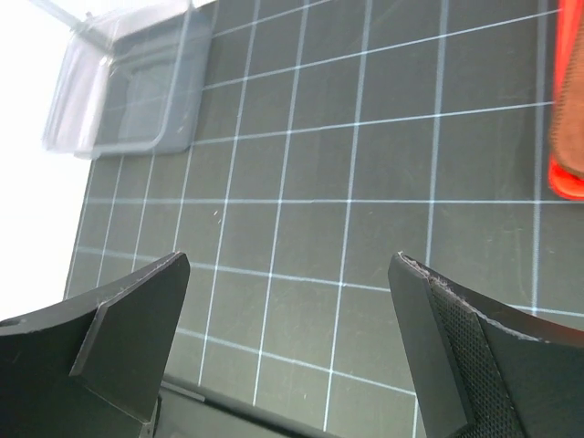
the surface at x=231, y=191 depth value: 58.2 centimetres
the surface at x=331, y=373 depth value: 44.3 centimetres
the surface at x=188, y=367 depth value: 56.0 centimetres
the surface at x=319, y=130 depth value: 51.8 centimetres
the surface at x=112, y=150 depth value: 68.2 centimetres
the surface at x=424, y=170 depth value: 43.1 centimetres
